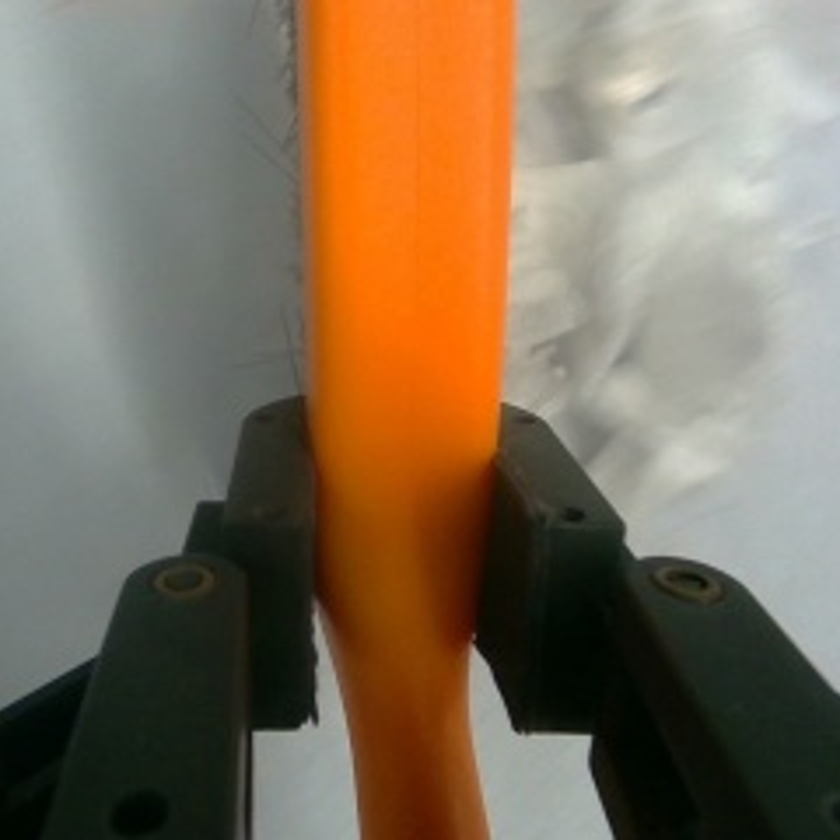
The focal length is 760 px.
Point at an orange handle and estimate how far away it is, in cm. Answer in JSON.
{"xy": [407, 61], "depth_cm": 7.8}
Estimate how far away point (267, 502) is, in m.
0.08
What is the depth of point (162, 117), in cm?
15.6
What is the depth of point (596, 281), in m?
0.17
